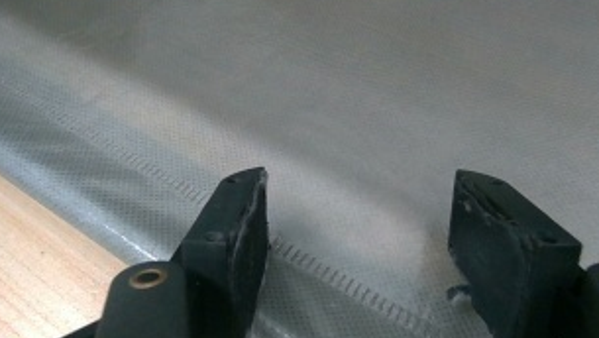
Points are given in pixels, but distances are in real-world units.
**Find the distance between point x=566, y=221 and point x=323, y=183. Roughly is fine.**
6cm.

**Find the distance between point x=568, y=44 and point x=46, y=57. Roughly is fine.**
20cm.

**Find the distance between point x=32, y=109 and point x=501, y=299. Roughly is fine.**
17cm.

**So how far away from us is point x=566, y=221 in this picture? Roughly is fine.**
10cm.

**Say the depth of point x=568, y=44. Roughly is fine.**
15cm.

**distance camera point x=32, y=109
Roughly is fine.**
16cm.

